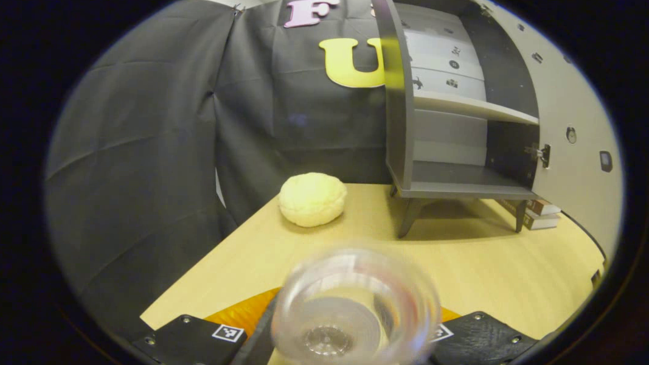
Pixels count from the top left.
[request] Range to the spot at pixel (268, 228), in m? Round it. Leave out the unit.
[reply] 0.48
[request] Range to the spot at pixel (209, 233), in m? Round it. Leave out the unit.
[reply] 0.72
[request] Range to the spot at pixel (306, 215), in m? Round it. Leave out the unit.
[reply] 0.44
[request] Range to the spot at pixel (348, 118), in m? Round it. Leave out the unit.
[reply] 0.70
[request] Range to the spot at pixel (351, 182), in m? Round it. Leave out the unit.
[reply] 0.78
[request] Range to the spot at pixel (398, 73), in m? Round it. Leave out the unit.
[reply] 0.33
